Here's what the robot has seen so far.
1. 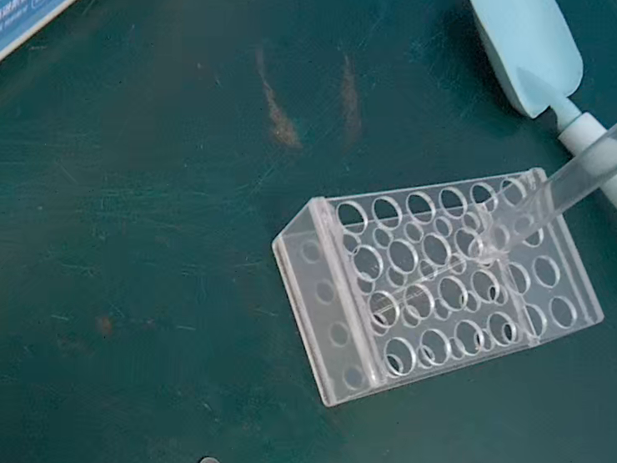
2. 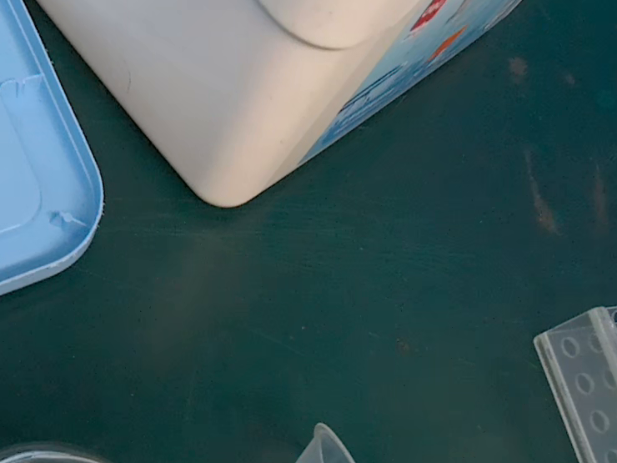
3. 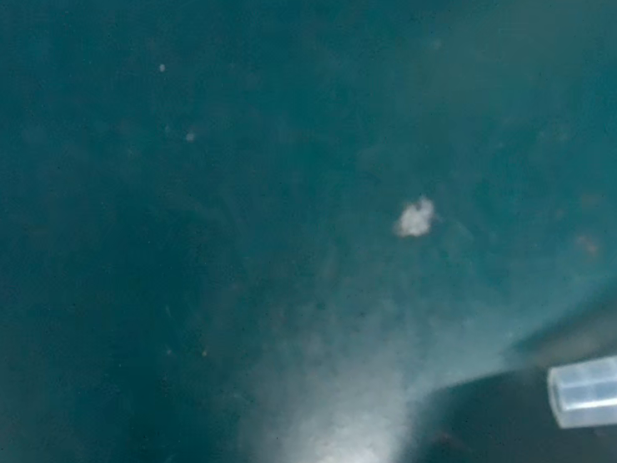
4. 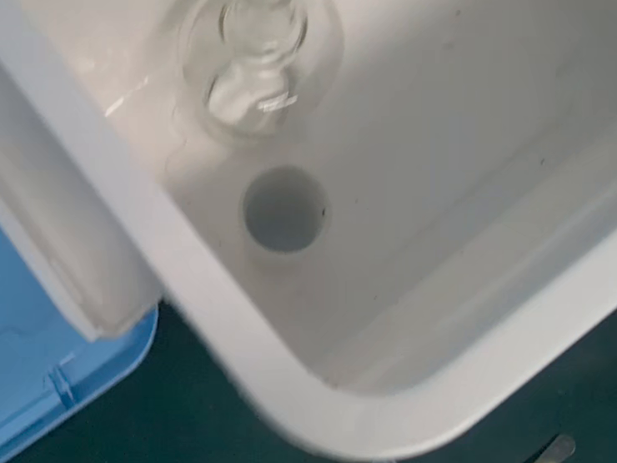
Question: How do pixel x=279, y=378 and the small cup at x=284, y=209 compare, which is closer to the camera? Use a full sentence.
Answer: In this photo, of pixel x=279, y=378 and the small cup at x=284, y=209, the one closer to the camera is pixel x=279, y=378.

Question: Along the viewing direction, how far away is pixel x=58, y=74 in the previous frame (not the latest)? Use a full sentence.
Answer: The z-distance from the camera to pixel x=58, y=74 in the previous frame (not the latest) is 3.6 in.

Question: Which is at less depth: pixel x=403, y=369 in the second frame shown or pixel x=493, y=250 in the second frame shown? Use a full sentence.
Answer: Pixel x=403, y=369 in the second frame shown and pixel x=493, y=250 in the second frame shown differ in depth, and the closer of them is pixel x=403, y=369 in the second frame shown.

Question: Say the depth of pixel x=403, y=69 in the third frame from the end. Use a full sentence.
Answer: The camera is separated from pixel x=403, y=69 in the third frame from the end by 11.1 in.

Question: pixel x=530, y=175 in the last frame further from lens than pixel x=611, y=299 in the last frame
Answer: Yes.

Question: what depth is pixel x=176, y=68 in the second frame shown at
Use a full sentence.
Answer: The estimated depth of pixel x=176, y=68 in the second frame shown from the camera is 8.9 in.

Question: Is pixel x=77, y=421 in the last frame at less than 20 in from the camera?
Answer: Yes.

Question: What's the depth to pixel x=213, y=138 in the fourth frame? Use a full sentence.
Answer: Along the camera's viewing axis, pixel x=213, y=138 in the fourth frame is 12.6 in out.

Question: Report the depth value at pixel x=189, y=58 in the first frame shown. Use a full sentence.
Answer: In camera coordinates, pixel x=189, y=58 in the first frame shown has a depth of 11.0 in.

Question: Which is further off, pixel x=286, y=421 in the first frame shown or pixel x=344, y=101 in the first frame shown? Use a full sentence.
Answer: Seen from the camera, of pixel x=286, y=421 in the first frame shown and pixel x=344, y=101 in the first frame shown the further one is pixel x=344, y=101 in the first frame shown.

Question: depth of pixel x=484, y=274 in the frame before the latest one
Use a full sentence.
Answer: Looking through the camera, pixel x=484, y=274 in the frame before the latest one is about 4.3 in away.

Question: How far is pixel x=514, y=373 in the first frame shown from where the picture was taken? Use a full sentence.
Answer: Relative to the camera, pixel x=514, y=373 in the first frame shown sits at a depth of 11.9 in.

